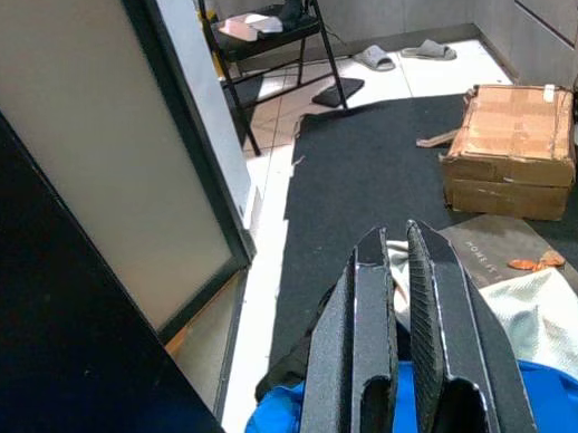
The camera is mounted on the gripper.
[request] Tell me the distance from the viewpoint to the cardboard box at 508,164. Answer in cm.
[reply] 112.3 cm
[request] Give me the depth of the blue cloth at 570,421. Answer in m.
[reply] 0.302 m
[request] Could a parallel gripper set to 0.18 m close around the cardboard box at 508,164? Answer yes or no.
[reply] no
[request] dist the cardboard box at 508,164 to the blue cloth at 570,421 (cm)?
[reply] 88.6 cm
